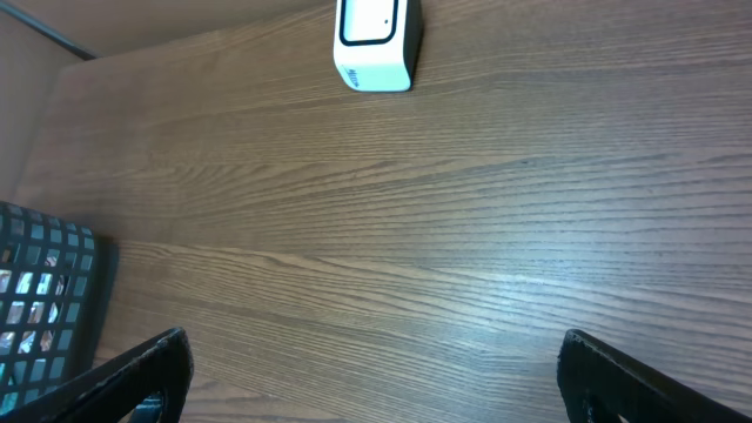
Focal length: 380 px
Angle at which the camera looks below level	62 deg
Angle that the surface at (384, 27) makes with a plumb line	72 deg
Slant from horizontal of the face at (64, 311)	80 deg
